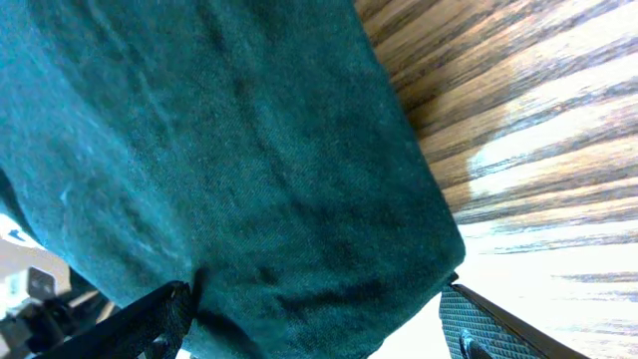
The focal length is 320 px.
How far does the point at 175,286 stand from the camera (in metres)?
0.09

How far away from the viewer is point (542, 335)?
0.06 m

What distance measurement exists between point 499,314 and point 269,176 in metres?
0.08

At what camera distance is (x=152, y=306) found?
75mm

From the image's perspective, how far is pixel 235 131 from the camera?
0.376 feet

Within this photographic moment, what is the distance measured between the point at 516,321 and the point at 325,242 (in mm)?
61

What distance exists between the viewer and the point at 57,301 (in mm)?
335

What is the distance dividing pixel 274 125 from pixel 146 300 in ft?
0.20

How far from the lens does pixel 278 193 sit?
115 mm

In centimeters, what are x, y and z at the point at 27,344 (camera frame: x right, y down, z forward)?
(-26.7, 15.4, 29.8)

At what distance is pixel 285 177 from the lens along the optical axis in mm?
112

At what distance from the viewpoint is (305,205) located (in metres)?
0.11

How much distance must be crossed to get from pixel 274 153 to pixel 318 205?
24 millimetres

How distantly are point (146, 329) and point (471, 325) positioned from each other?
3.00 inches

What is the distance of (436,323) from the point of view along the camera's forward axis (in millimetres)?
149

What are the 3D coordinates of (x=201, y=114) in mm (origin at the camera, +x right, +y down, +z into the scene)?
(-42, -24, 119)

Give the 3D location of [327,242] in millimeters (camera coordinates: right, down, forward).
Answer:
(4, 23, 114)
